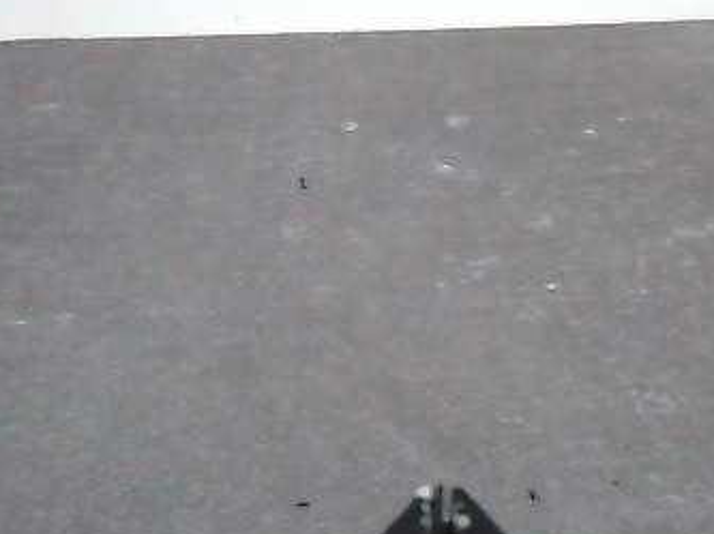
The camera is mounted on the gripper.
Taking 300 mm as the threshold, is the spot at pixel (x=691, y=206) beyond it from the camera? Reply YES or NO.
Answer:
YES
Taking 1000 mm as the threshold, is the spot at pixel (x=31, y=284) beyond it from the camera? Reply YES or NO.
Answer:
NO
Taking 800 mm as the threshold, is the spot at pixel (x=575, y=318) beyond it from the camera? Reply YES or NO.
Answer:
NO
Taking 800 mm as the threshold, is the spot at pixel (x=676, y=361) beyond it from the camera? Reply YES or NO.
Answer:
NO
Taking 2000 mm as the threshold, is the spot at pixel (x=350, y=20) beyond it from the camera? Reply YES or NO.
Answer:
NO
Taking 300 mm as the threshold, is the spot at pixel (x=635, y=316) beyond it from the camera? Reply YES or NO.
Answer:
YES
